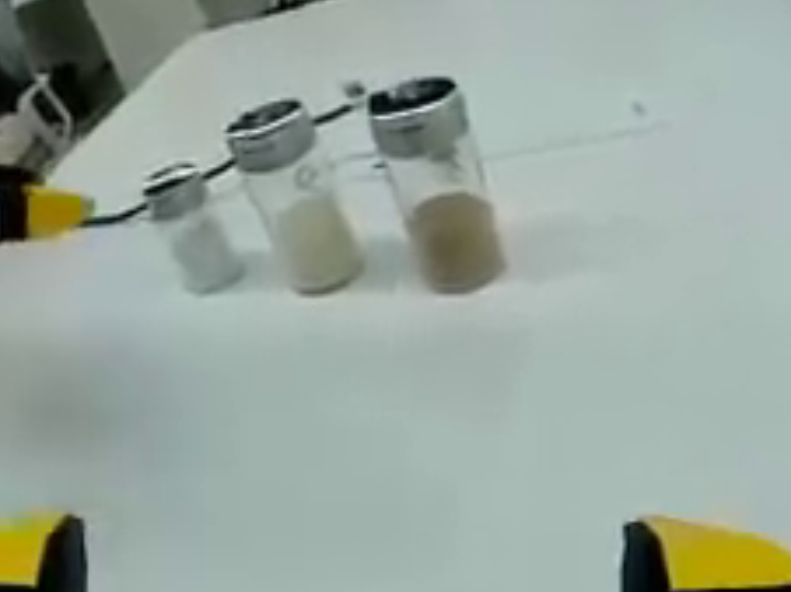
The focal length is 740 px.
Input: Actual length of the seasoning bottle at 418,124, please. Report lengths in cm. Round it. Number only.
Output: 13
Input: Set the gripper width for the seasoning bottle at 418,124: how wide is it in cm? Round it. Number only.
Output: 5
